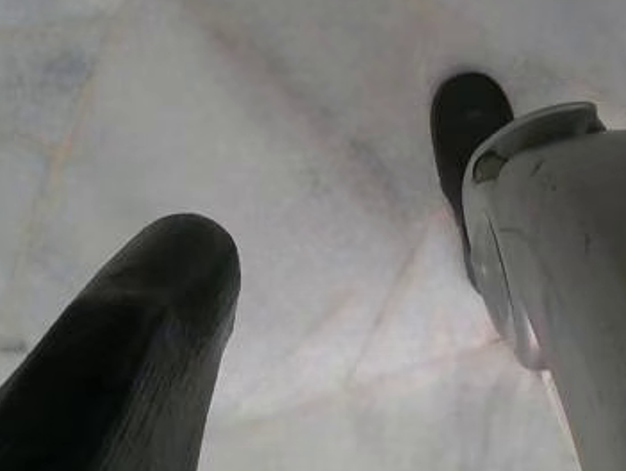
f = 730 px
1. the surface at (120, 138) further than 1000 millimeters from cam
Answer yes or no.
No.
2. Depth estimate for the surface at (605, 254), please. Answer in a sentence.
The image puts the surface at (605, 254) at a depth of 147 millimeters.
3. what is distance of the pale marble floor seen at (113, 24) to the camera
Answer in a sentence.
Measured from the camera, the pale marble floor seen at (113, 24) is 591 millimeters away.
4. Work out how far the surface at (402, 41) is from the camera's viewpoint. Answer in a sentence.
In this image, the depth of the surface at (402, 41) is roughly 565 millimeters.
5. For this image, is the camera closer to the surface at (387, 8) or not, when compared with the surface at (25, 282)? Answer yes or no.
Yes.
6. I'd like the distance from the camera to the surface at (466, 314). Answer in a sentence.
From the viewpoint of this photo, the surface at (466, 314) is 614 millimeters away.
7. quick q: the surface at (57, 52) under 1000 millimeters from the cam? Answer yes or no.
Yes.
